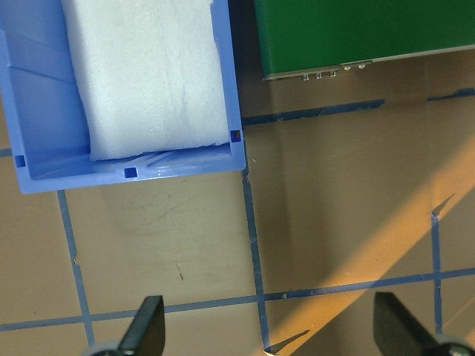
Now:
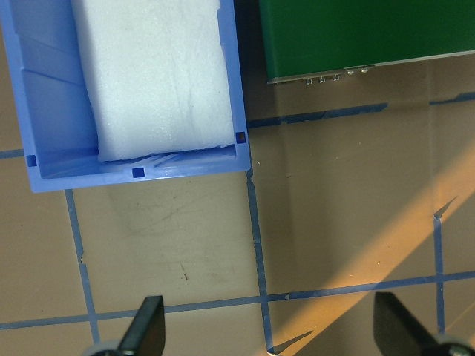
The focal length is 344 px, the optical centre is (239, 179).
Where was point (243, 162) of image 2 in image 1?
[238, 161]
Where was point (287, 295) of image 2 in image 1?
[284, 294]
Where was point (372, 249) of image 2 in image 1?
[369, 247]
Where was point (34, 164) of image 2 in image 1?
[23, 164]
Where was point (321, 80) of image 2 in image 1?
[318, 76]
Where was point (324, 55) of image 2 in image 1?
[321, 51]
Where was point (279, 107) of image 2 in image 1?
[275, 104]
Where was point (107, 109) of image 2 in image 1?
[98, 107]
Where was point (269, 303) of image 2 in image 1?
[266, 303]
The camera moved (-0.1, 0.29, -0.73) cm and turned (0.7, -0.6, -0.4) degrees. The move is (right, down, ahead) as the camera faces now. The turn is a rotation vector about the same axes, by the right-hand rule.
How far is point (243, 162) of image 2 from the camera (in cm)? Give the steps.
In image 1: (238, 161)
Lens distortion: small
With the camera's turn undone = (238, 161) rotated by (-0.7, 0.6, 0.4) degrees = (242, 165)
Shift in y = 165 − 162 = 3 px, too small to triangulate
Depth ≈ 30.1 cm
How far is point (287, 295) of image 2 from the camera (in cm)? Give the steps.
In image 1: (284, 294)
Lens distortion: small
With the camera's turn undone = (284, 294) rotated by (-0.7, 0.6, 0.4) degrees = (287, 299)
Shift in y = 299 − 295 = 4 px, too small to triangulate
Depth ≈ 46.4 cm
